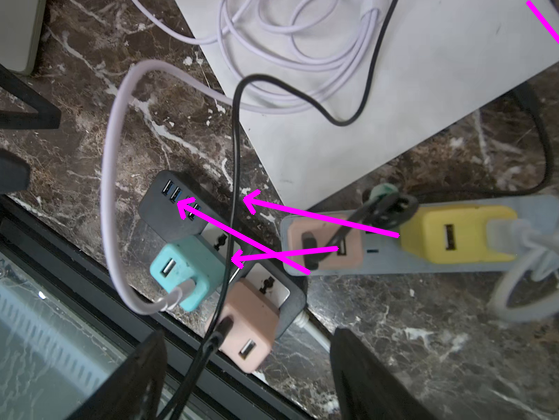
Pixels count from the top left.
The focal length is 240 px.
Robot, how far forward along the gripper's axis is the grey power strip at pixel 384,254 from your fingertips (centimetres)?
7.4

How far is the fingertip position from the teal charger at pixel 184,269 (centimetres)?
7.1

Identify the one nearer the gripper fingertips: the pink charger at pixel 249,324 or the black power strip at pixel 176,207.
pink charger

